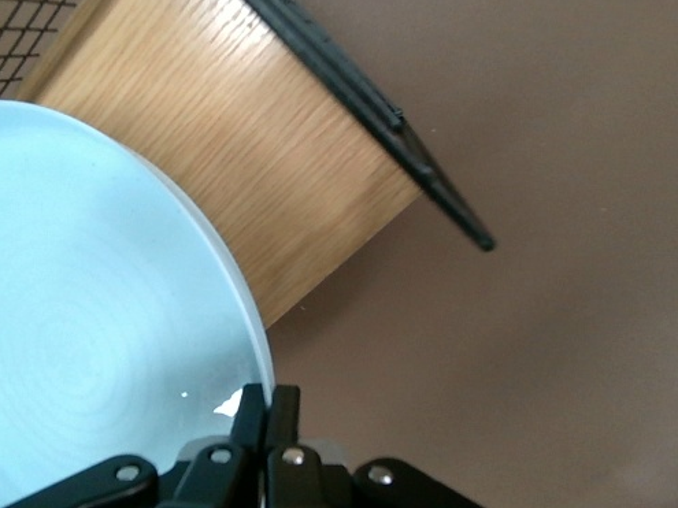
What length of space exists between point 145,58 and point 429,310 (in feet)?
0.965

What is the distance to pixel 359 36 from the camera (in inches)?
13.87

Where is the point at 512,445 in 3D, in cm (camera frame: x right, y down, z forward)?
(15.0, 16.5, 47.4)

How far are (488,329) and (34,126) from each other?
0.360m

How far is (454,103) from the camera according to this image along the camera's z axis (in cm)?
36.8

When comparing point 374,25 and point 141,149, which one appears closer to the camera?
point 141,149

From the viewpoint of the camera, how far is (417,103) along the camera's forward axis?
0.369 metres

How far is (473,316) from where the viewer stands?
42.9 centimetres

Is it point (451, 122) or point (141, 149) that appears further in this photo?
point (451, 122)

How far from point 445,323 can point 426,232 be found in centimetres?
8.0

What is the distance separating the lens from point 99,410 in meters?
0.202

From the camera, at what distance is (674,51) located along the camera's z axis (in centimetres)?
35.3

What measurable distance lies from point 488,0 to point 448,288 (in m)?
0.208

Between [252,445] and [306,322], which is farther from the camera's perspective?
[306,322]

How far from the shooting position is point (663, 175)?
0.385 meters

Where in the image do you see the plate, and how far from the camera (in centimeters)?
(47, 333), 19.9 centimeters

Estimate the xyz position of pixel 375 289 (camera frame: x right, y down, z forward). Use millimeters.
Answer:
(29, 28, 422)

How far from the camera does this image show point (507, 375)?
0.449 metres
